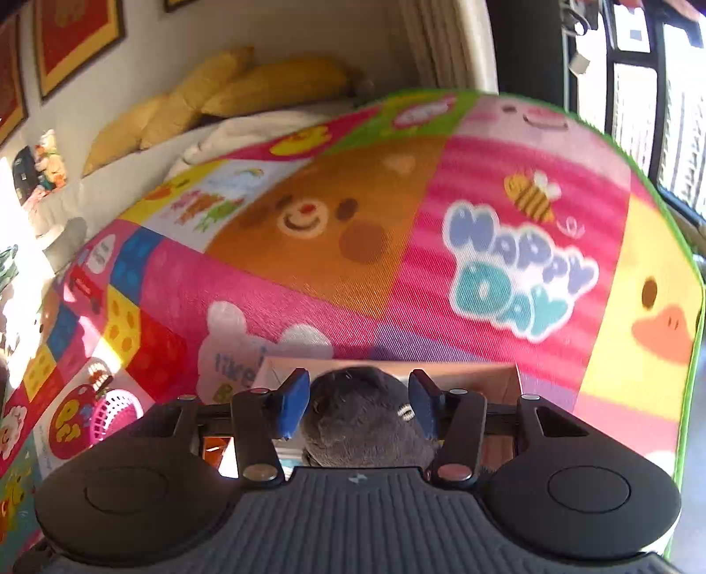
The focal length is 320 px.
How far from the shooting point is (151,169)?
824 mm

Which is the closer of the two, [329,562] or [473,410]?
[329,562]

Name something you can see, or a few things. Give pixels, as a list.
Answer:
- plush (357, 419)

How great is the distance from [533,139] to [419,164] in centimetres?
11.8

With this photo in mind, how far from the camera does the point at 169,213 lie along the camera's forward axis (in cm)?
39.6

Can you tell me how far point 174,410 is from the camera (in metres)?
0.073

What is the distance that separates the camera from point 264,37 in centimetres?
77.2

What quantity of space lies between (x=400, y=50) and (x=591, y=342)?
85.7 centimetres

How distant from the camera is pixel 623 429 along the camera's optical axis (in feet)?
0.678

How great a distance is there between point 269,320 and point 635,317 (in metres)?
0.351

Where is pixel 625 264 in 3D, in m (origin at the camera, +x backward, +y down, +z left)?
(-0.232, -0.029, -0.250)

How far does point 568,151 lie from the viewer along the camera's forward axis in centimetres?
24.3

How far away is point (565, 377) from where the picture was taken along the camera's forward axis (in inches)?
9.67

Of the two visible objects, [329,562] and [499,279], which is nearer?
[329,562]

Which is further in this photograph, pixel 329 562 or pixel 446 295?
pixel 446 295

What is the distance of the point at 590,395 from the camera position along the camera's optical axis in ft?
0.771

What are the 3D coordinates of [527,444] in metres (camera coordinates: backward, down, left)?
(-0.061, 0.033, -0.038)

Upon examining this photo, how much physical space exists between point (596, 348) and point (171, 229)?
0.485 metres
